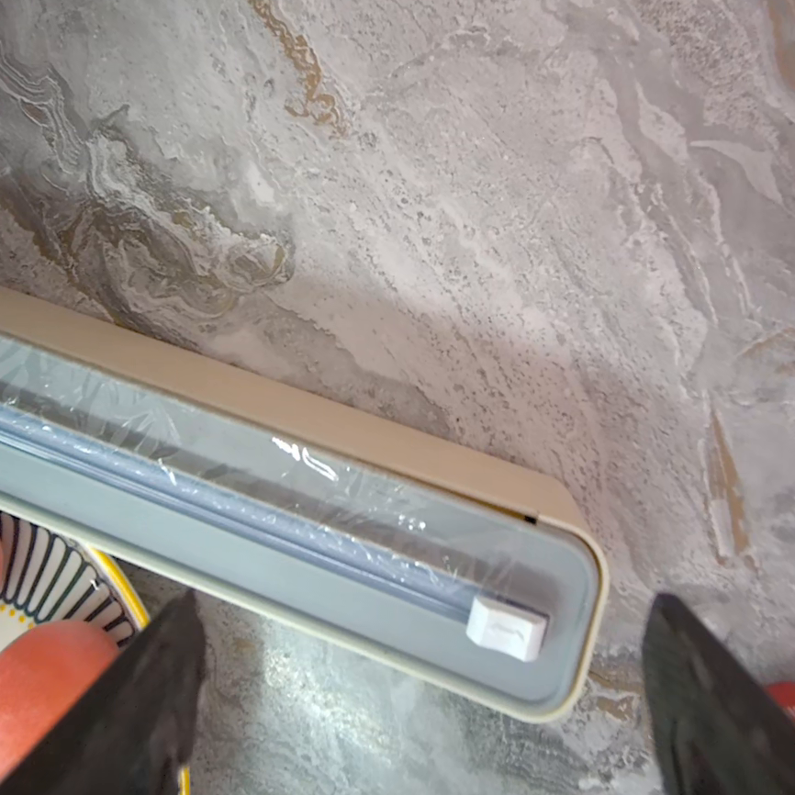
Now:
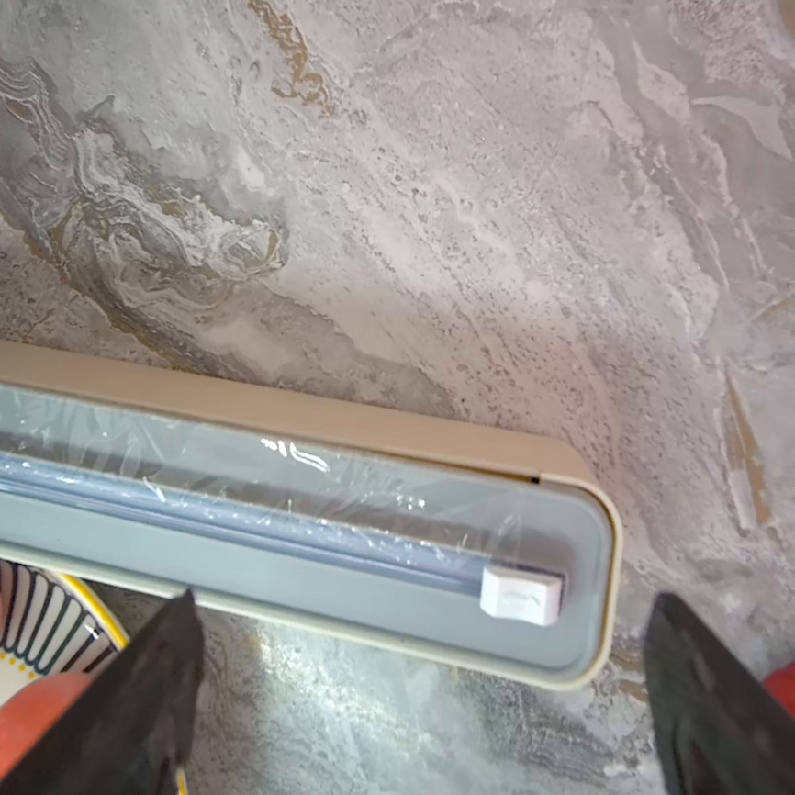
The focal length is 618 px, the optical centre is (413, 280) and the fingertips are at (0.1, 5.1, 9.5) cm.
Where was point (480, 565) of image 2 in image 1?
[471, 594]
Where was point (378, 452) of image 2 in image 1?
[385, 469]
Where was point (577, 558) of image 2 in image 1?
[563, 600]
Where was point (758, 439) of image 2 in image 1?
[739, 470]
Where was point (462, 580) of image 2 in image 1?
[452, 605]
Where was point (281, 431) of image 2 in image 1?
[293, 433]
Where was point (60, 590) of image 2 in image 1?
[61, 542]
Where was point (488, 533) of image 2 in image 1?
[482, 565]
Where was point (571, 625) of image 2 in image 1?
[550, 662]
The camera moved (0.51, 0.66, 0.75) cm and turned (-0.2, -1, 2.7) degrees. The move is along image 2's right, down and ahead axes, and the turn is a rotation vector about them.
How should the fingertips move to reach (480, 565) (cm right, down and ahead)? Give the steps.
Same point in image 1: (471, 594)
Lens distortion: small, but non-square pixels can throw off triangulation
Estimated depth ≈ 16.7 cm
Right of the camera ≈ 1.8 cm
Down from the camera ≈ 7.2 cm
Offset = (right, down, depth) − fingertips = (1.8, 7.2, 16.7) − (0.1, 5.1, 9.5) = (1.7, 2.1, 7.2) cm
If I closed now, would that point be between the fingertips? no
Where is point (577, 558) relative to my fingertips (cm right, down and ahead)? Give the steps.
Same point in image 1: (563, 600)
Lens distortion: small, but non-square pixels can throw off triangulation
Estimated depth ≈ 16.6 cm
Right of the camera ≈ 4.4 cm
Down from the camera ≈ 7.0 cm
Offset = (right, down, depth) − fingertips = (4.4, 7.0, 16.6) − (0.1, 5.1, 9.5) = (4.3, 1.9, 7.1) cm
If I closed now, would that point be between the fingertips? no
